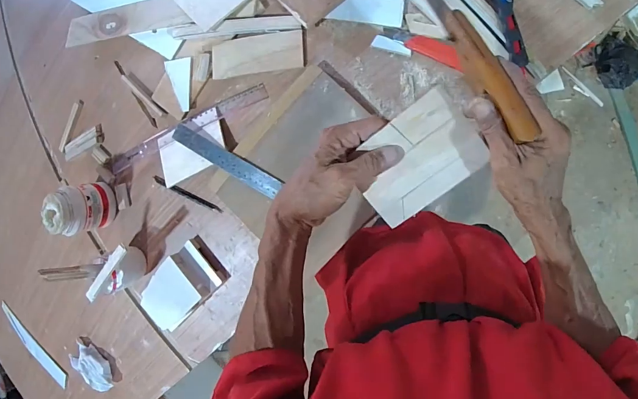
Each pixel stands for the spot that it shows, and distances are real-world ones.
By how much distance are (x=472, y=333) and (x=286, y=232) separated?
0.636 feet

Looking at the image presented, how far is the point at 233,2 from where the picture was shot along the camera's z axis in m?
0.501

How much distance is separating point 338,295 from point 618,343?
1.113ft

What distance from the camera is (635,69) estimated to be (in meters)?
0.961

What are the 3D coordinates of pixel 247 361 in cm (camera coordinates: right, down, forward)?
(-7.6, 15.8, 34.4)

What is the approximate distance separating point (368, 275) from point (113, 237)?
0.480 meters

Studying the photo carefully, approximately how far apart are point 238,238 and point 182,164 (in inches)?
5.71

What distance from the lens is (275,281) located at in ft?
1.182

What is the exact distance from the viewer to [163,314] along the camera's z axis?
57.2cm

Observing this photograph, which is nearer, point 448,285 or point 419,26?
point 448,285

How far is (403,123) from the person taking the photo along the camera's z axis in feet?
1.090

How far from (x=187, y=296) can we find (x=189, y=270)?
0.045 meters

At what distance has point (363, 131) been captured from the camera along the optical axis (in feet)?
1.125

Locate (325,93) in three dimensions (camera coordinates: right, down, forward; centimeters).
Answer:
(0.6, -14.5, 50.3)

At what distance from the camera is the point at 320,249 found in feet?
1.775

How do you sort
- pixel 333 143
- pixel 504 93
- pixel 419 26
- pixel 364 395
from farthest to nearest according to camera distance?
pixel 419 26
pixel 333 143
pixel 504 93
pixel 364 395

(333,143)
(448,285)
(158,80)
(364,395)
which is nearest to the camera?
(364,395)

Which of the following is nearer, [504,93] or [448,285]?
[504,93]

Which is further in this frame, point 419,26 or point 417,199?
point 419,26

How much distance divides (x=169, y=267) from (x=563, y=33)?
0.699 meters

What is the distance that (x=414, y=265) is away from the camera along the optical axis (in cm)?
43.8

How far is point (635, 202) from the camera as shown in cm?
110.7

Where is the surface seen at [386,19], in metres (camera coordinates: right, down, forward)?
(0.087, -0.256, 0.484)
